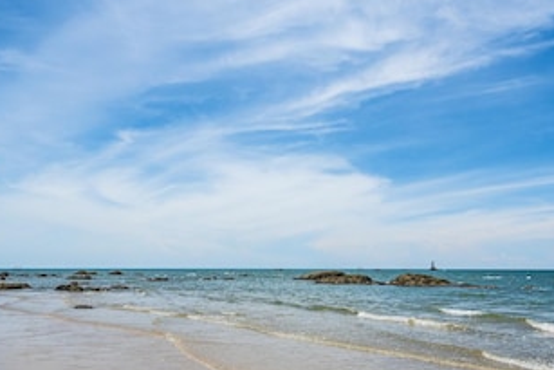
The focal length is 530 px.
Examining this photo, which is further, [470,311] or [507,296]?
[507,296]

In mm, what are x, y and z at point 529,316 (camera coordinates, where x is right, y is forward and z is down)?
(14623, 30879, 7703)

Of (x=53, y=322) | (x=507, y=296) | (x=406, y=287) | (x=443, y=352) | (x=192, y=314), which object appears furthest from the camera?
(x=406, y=287)

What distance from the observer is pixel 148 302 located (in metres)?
43.6

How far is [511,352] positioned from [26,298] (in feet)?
137

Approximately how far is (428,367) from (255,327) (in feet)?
37.2

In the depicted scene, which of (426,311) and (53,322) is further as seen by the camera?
(426,311)

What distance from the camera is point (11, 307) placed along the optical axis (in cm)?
3575

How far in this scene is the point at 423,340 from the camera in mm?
20196

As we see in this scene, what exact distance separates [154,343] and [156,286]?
188ft

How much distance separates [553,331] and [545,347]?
6123 millimetres

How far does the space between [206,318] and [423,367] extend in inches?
675

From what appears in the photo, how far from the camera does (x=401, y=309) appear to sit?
118 feet

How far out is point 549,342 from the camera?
20.4 m

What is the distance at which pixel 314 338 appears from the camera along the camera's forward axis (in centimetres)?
2089

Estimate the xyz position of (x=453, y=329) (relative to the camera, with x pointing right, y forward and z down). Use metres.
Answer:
(7.89, 23.83, 6.49)

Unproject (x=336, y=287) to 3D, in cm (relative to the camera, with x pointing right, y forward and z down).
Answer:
(791, 7062, 1377)

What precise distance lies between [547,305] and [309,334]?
25.9m

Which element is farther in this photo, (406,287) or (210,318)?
(406,287)

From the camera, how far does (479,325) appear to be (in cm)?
2572

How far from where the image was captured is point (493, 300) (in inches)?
1787

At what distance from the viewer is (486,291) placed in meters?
61.4

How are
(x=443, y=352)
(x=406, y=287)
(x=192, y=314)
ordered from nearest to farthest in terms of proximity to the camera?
(x=443, y=352), (x=192, y=314), (x=406, y=287)
